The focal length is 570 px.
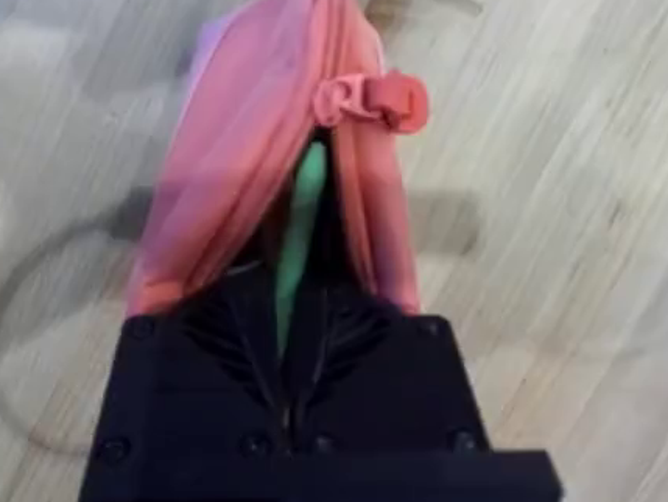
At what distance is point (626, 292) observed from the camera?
0.28m

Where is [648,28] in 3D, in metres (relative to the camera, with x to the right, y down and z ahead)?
(0.139, -0.099, 0.265)

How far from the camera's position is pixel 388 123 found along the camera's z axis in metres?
0.19

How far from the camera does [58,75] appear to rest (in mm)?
235

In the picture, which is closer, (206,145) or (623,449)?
(206,145)

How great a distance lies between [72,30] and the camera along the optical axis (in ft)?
0.77

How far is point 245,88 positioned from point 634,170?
185mm

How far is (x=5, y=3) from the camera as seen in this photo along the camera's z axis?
0.23 meters

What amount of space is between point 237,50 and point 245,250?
0.253 feet

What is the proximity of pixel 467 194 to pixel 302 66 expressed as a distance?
0.12m

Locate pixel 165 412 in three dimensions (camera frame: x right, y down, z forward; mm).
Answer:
(-35, 34, 117)

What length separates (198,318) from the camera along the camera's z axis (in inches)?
5.84

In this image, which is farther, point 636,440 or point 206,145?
point 636,440

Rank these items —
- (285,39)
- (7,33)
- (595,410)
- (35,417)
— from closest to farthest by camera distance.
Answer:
(285,39)
(7,33)
(35,417)
(595,410)

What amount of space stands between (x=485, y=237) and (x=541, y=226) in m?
0.03

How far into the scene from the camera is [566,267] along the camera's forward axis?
27.5 centimetres

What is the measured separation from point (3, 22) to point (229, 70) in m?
0.11

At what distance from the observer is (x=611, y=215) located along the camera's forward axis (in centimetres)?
27.5

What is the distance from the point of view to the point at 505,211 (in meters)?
0.27

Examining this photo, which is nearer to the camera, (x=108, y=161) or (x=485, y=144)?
(x=108, y=161)

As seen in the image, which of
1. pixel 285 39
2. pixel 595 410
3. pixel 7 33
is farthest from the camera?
pixel 595 410

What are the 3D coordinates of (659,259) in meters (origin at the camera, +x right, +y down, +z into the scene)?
(0.151, 0.004, 0.281)

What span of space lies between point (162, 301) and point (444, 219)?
0.14m
